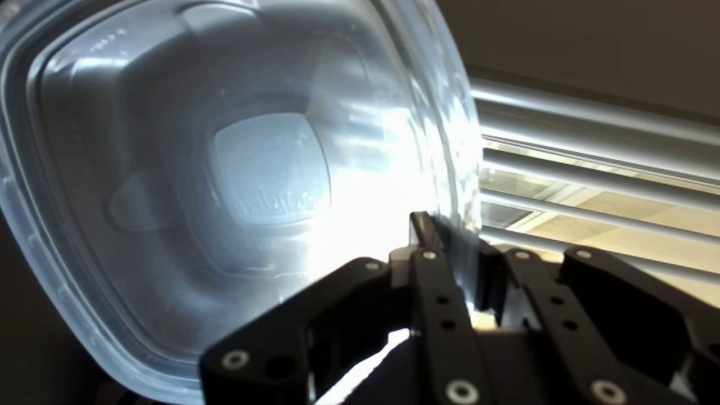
point-to-point distance the container located at (270,169)–the point at (551,77) (centimeters): 55
Euclidean the point at (221,365)–the point at (56,122) (centimeters): 15
camera-to-container located at (270,169) distance (centimeters): 22
which farther the point at (288,257) vs the point at (473,363): point at (288,257)
measured depth of the point at (450,324) (centimeters): 9
estimated depth of the point at (56,122) (centimeters): 17
